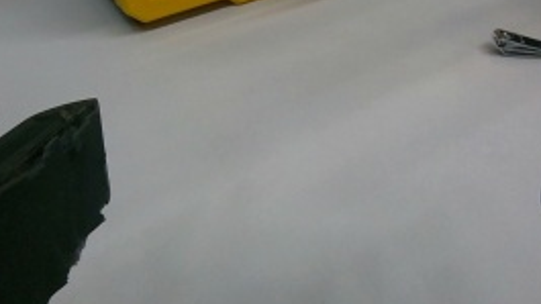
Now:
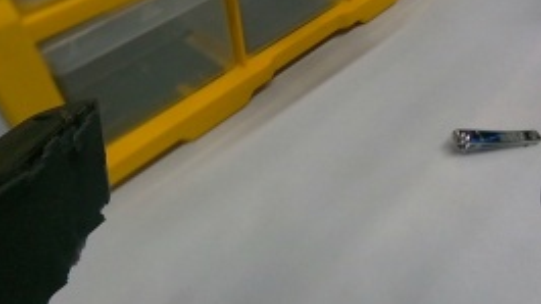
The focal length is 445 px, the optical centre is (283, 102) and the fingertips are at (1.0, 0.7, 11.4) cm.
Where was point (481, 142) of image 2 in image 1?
[521, 43]
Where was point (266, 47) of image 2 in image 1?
out of view
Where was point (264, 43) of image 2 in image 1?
out of view
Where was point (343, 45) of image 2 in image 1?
out of view
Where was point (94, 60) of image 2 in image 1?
out of view
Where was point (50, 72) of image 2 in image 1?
out of view
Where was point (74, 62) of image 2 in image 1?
out of view
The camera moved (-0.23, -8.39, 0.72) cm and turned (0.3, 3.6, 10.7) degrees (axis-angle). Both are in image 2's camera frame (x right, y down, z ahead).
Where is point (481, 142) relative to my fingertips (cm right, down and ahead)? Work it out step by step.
Match in image 1: (521, 43)
Lens distortion: small
Without the rotation = (521, 43) rotated by (-0.3, -3.6, -10.7) degrees = (472, 8)
Disparity in y = 8 − 142 = -134 px
Pixels from centre = 8 − 102 = -94 px
Depth = (focal length × move down − pixels from centre × move ahead) / disparity = (445 × (-8.39) − (-94) × 0.72) / (-134) = (-3733.55 − (-67.68)) / (-134) = -3665.87 / (-134) = 27.4 cm
Right of the camera = (x − centre x) × depth / focal length = (481 − 283) × 27.4 / 445 = 12.2 cm
Down from the camera = (y − centre y) × depth / focal length = (142 − 102) × 27.4 / 445 = 2.5 cm
From the fingertips = (right, down, depth) − fingertips = (12.2, 2.5, 27.4) − (1.0, 0.7, 11.4) = (11.2, 1.8, 16.0) cm
Would the fingertips close on that exact spot? no
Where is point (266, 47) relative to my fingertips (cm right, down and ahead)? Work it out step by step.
Match in image 1: out of view, so can't triangulate
Estimated depth ≈ 33.3 cm
Right of the camera = (x − centre x) × depth / focal length = (266 − 283) × 33.3 / 445 = -1.3 cm
Down from the camera = (y − centre y) × depth / focal length = (47 − 102) × 33.3 / 445 = -4.1 cm
From the fingertips = (right, down, depth) − fingertips = (-1.3, -4.1, 33.3) − (1.0, 0.7, 11.4) = (-2.3, -4.8, 21.9) cm
Would the fingertips close on that exact spot? no
